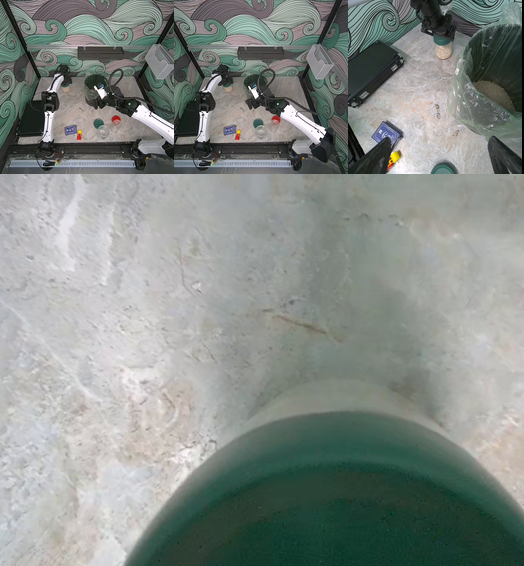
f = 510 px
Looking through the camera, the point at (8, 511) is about 21.0 centimetres away.
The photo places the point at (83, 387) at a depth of 20.3 centimetres.
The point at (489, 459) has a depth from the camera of 17.9 centimetres.
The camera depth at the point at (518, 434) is 17.6 centimetres.
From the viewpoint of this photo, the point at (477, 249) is 17.5 centimetres away.
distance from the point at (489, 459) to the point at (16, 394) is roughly 17.6 centimetres
